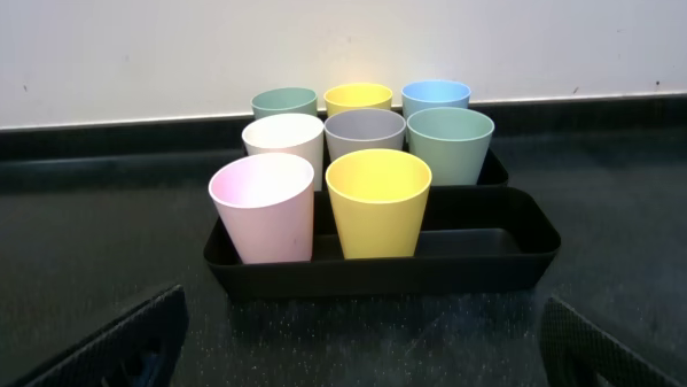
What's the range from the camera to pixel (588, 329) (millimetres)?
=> Approximately 79mm
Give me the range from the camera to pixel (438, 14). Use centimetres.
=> Approximately 42.4cm
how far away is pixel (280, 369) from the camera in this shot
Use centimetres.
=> Approximately 23.8cm
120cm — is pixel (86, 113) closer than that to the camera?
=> Yes
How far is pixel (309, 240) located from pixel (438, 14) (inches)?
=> Approximately 12.0in
